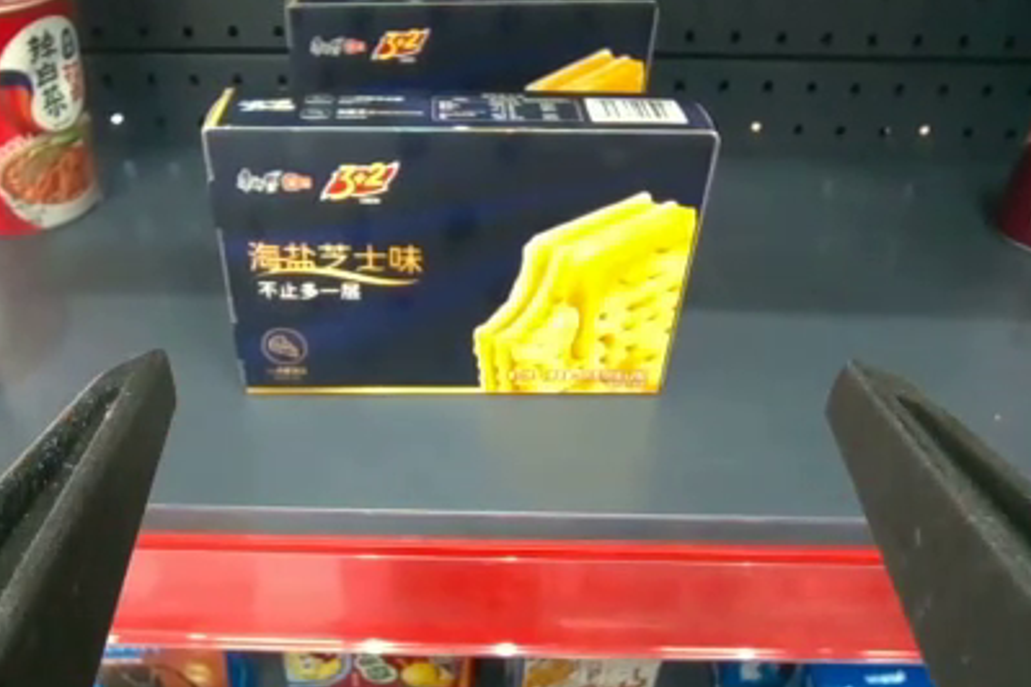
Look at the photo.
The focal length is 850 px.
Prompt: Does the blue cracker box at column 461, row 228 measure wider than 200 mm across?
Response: no

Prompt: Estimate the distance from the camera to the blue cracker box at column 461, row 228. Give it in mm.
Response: 277 mm

